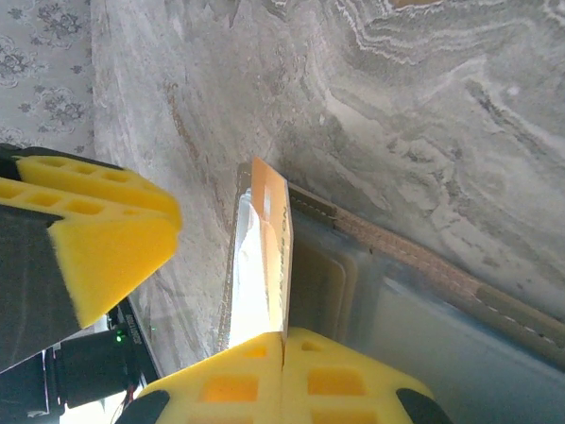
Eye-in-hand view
The z-distance from the camera to the spot at (19, 121) is 490 millimeters.
The distance from the camera to the spot at (277, 215) is 100 millimeters.
Depth-wise, of the spot at (128, 219) and the spot at (198, 48), the nearer is the spot at (128, 219).
The difference in camera distance, the spot at (153, 26) minus the spot at (529, 124), is 175 millimeters.
In camera coordinates, the spot at (56, 139) has a depth of 523 millimeters.
As the crow flies, the spot at (529, 124) to the spot at (198, 48) is 158 millimeters.
The Euclidean distance from the spot at (19, 121) to the spot at (277, 215) measures 542 millimeters.
